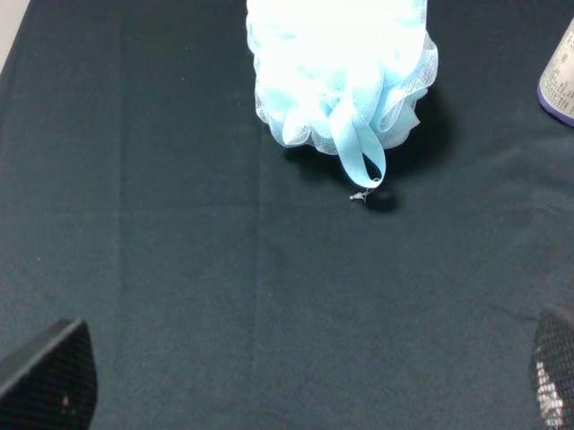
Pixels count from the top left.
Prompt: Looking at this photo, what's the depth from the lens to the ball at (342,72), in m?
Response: 0.371 meters

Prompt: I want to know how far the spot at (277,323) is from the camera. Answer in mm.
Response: 361 millimeters

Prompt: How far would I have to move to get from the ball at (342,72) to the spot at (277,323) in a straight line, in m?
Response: 0.175 meters

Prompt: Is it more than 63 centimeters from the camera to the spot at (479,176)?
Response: no

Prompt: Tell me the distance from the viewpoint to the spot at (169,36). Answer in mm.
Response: 498 millimeters

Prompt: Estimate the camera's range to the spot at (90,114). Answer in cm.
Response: 45.4 centimeters

